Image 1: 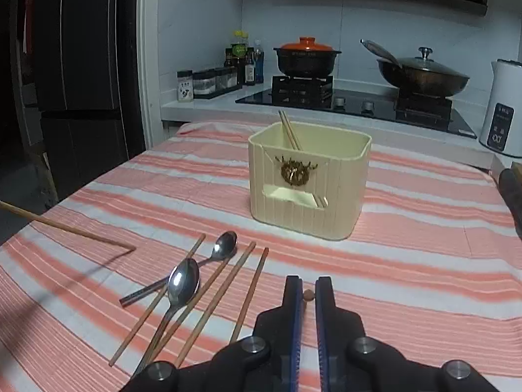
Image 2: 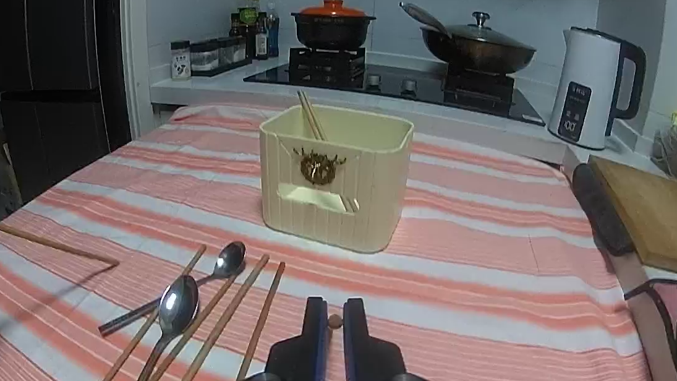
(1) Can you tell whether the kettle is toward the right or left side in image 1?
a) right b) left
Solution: a
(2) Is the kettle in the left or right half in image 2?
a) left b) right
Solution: b
